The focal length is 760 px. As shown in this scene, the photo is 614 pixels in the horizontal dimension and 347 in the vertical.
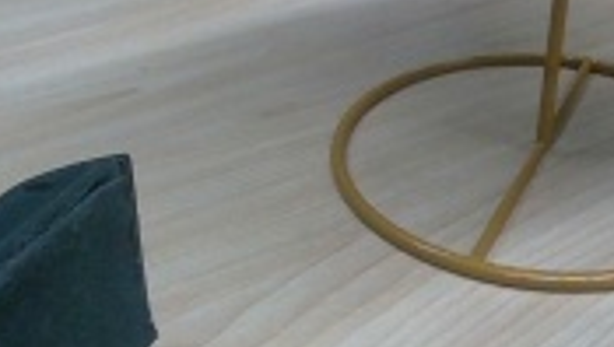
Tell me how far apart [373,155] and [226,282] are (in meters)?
0.081

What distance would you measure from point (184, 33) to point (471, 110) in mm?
163

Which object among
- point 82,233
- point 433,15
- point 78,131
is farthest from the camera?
point 433,15

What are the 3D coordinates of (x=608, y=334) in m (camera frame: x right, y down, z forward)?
(0.084, 0.045, 0.202)

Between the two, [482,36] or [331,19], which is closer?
[482,36]

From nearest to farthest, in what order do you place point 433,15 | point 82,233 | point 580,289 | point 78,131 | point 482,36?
point 82,233 < point 580,289 < point 78,131 < point 482,36 < point 433,15

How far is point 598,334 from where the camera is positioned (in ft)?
0.665

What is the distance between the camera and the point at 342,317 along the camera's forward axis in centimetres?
22.0

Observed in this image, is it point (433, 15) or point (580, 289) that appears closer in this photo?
point (580, 289)

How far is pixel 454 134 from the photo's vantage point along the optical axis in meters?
0.297

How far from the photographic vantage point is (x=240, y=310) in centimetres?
22.7

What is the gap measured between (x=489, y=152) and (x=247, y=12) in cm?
18.6

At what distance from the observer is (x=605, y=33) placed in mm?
368

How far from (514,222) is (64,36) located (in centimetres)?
26.2

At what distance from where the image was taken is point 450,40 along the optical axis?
37.5 cm

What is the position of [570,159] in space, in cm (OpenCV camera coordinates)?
(9.9, -0.5, 27.6)

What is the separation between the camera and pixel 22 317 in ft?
0.239

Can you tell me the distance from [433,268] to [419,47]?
6.49 inches

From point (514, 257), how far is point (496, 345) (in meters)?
0.038

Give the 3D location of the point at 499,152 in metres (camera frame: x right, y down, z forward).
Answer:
(0.074, -0.008, 0.285)

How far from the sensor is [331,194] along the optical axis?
0.891 feet

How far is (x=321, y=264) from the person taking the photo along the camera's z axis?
24.1cm
